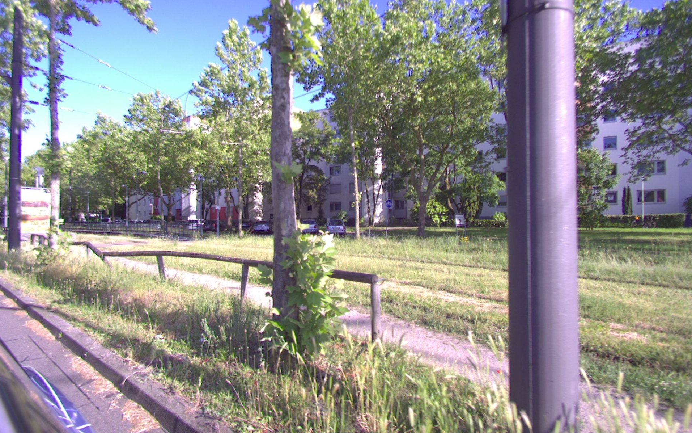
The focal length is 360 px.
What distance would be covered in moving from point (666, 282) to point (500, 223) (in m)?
32.2

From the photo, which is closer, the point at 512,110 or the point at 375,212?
the point at 512,110

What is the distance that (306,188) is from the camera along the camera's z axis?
173ft

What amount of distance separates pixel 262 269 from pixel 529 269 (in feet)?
23.2

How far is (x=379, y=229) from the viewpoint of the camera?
40552 millimetres

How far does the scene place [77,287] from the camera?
6.67m

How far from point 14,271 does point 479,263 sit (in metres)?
12.6

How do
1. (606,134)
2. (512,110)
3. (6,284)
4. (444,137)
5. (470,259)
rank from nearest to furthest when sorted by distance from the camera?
(512,110), (6,284), (470,259), (444,137), (606,134)

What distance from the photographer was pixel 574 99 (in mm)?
1755

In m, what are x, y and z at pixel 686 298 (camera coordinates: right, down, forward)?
(5.65, 1.33, 6.08)

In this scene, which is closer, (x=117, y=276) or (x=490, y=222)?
(x=117, y=276)

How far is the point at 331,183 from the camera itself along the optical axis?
56790mm

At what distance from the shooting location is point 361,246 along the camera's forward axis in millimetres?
14332

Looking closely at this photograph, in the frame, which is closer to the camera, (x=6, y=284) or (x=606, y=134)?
(x=6, y=284)

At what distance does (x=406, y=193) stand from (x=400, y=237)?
23311mm

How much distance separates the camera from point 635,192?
36195mm

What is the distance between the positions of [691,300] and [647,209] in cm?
3836

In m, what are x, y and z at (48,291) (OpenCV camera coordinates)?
(-5.45, 1.33, 6.53)

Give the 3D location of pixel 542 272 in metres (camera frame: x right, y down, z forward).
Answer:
(5.02, 1.40, 9.32)

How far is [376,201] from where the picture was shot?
47.8 meters

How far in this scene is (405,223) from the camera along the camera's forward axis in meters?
47.7

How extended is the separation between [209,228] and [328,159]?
1765 centimetres

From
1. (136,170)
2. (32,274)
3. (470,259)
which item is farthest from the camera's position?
(136,170)
